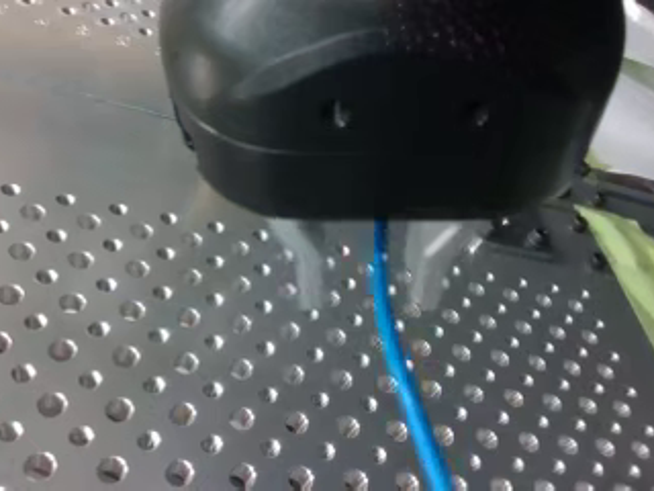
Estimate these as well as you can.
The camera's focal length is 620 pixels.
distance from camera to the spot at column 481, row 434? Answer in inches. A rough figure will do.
approx. 10 in

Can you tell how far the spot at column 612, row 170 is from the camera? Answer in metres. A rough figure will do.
approx. 0.44 m

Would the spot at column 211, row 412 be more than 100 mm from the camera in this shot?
yes

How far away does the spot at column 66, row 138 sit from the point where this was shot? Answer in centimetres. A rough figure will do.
approx. 27 cm

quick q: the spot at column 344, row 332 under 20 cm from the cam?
no

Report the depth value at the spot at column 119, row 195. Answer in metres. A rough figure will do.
approx. 0.26 m

